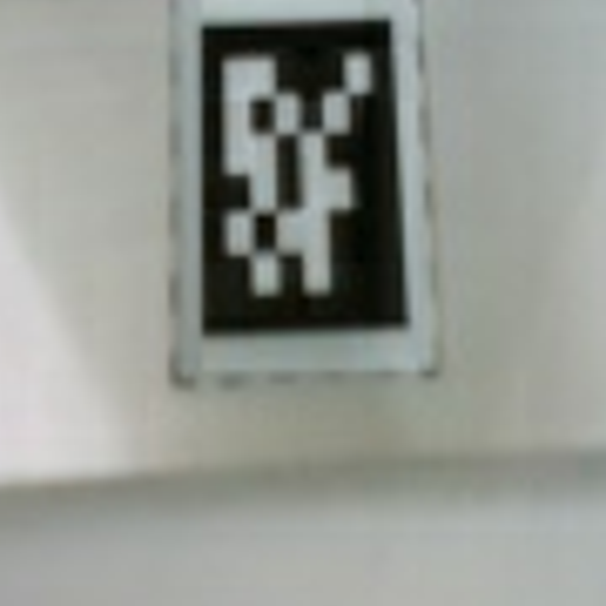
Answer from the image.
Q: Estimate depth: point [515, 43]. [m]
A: About 0.113 m
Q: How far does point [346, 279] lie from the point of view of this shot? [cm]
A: About 11.2 cm
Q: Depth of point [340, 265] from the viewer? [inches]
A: About 4.4 in
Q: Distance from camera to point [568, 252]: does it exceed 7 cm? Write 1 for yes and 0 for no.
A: 1
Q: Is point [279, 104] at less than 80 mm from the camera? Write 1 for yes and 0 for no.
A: 0
